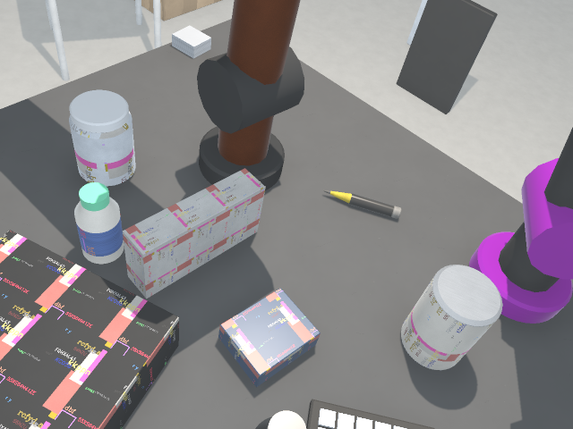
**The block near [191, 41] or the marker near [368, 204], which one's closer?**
marker

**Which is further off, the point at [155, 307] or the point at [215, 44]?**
point at [215, 44]

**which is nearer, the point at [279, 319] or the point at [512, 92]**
point at [279, 319]

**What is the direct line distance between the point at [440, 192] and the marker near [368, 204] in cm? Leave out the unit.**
13.3

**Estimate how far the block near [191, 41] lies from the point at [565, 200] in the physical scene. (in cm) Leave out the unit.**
64.5

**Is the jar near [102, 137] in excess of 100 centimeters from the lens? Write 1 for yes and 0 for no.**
0

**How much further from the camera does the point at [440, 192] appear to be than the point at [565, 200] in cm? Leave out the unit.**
24.3

